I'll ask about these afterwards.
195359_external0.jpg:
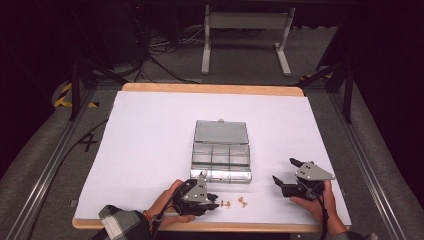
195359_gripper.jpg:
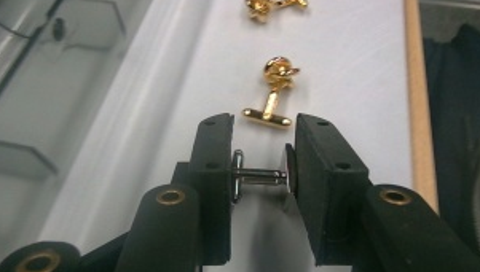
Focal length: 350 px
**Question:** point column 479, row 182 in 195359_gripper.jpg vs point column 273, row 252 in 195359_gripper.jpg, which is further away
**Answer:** Point column 479, row 182 in 195359_gripper.jpg.

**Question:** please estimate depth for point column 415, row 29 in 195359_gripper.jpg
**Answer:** 5.9 inches.

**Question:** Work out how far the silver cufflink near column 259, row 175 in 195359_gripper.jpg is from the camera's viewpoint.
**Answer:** 4.0 inches.

